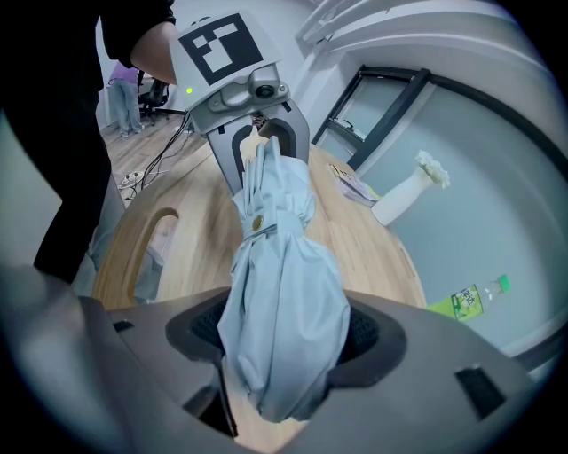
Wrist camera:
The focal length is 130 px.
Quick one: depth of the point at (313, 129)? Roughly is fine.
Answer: 62 inches.
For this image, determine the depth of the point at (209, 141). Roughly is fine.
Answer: 4 inches.
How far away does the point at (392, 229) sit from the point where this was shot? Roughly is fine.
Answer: 20 inches.
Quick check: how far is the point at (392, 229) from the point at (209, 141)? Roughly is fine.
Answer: 28 inches.
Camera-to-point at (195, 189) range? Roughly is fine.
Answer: 7 inches.
